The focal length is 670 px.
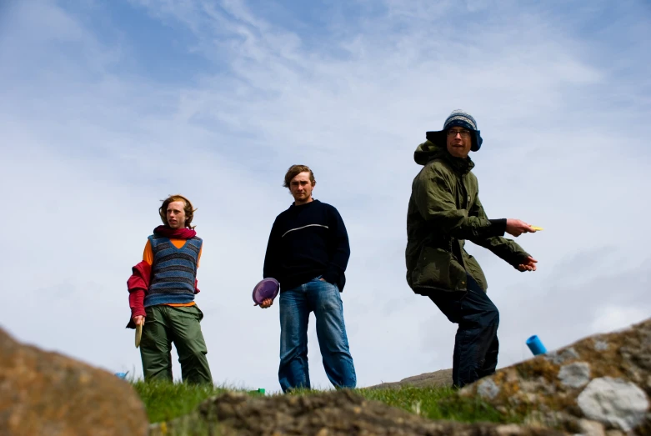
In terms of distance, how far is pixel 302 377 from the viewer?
7430 mm

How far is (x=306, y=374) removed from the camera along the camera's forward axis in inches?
296

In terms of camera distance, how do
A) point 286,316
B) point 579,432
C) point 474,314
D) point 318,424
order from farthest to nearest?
point 286,316 > point 474,314 > point 579,432 > point 318,424

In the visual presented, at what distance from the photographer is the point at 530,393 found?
441 cm

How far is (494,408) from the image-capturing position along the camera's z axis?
14.5 feet

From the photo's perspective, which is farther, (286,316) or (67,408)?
(286,316)

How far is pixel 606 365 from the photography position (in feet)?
14.5

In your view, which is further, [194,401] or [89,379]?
[194,401]

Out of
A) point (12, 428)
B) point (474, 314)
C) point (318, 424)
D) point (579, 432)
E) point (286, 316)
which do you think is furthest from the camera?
point (286, 316)

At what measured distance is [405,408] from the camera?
5.14 metres

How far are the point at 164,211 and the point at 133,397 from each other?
560 centimetres

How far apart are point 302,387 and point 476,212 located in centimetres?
265

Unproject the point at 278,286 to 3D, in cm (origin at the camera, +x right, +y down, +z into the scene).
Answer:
(-54, 79, 774)

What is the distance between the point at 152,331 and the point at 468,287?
3.78 m

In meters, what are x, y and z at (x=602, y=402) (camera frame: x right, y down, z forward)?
(1.76, 1.17, 4.23)

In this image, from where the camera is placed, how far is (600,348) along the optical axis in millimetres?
4543

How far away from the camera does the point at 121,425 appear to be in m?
2.81

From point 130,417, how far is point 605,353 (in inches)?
125

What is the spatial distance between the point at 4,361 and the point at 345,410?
1731mm

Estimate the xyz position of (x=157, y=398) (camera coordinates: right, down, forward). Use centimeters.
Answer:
(-129, 138, 510)

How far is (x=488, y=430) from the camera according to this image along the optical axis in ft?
11.4

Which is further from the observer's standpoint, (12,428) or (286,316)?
(286,316)

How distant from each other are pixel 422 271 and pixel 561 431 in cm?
249
